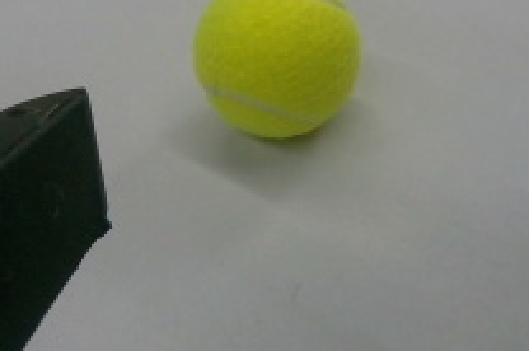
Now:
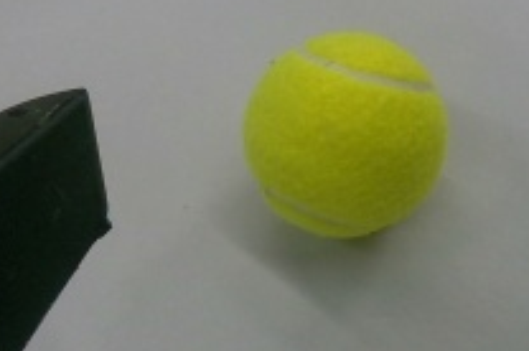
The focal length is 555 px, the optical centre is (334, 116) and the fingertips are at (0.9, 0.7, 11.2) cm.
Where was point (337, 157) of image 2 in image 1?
[271, 47]
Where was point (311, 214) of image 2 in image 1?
[252, 105]
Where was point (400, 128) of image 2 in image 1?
[320, 27]
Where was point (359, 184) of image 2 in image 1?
[290, 69]
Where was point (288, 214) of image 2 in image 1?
[232, 114]
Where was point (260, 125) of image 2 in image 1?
[208, 34]
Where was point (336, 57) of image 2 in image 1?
out of view
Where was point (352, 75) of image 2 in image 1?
out of view
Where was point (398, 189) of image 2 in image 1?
[321, 77]
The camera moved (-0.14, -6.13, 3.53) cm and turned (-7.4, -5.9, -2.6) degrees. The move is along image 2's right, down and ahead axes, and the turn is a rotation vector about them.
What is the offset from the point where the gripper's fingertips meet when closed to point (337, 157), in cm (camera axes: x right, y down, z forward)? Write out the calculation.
Same point in image 1: (271, 47)
Lens distortion: small
Corrected for the turn = (271, 47) rotated by (7.4, 5.9, 2.6) degrees = (333, -28)
Shift in y = -28 - 157 = -185 px
Pixels from centre = -28 - 116 = -144 px
Depth = (focal length · move down - pixels from centre · move ahead) / shift = (555 · (-6.13) - (-144) · 3.53) / (-185) = (-3402.15 - (-508.32)) / (-185) = -2893.83 / (-185) = 15.6 cm
Right of the camera = (x - centre x) · depth / focal length = (337 - 334) · 15.6 / 555 = 0.1 cm
Down from the camera = (y - centre y) · depth / focal length = (157 - 116) · 15.6 / 555 = 1.2 cm
Offset = (right, down, depth) - fingertips = (0.1, 1.2, 15.6) - (0.9, 0.7, 11.2) = (-0.8, 0.5, 4.4) cm
Would the fingertips close on that exact spot? no
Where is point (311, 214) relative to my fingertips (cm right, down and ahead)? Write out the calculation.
Same point in image 1: (252, 105)
Lens distortion: small
Corrected for the turn = (252, 105) rotated by (7.4, 5.9, 2.6) degrees = (311, 31)
Shift in y = 31 - 214 = -183 px
Pixels from centre = 31 - 116 = -85 px
Depth = (focal length · move down - pixels from centre · move ahead) / shift = (555 · (-6.13) - (-85) · 3.53) / (-183) = (-3402.15 - (-300.05)) / (-183) = -3102.1 / (-183) = 17.0 cm
Right of the camera = (x - centre x) · depth / focal length = (311 - 334) · 17.0 / 555 = -0.7 cm
Down from the camera = (y - centre y) · depth / focal length = (214 - 116) · 17.0 / 555 = 3.0 cm
Offset = (right, down, depth) - fingertips = (-0.7, 3.0, 17.0) - (0.9, 0.7, 11.2) = (-1.6, 2.3, 5.8) cm
Would the fingertips close on that exact spot? no
